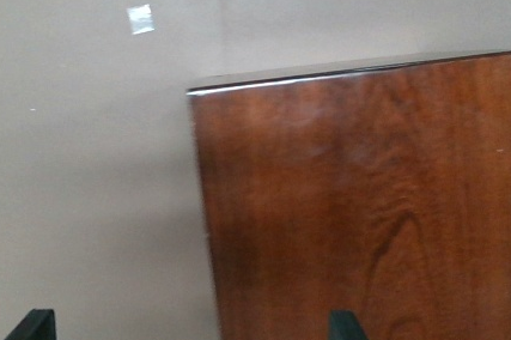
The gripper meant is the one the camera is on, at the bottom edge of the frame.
**Question:** Which side of the fingers is the box located at (372, 231) on, and how far over? Use inches. Reply in plain English.
**Answer:** Best guess: 5.0 in to the right.

**Question:** Depth of the box located at (372, 231) from the viewer? Use inches. Reply in plain English.
**Answer:** 14.1 in, roughly.

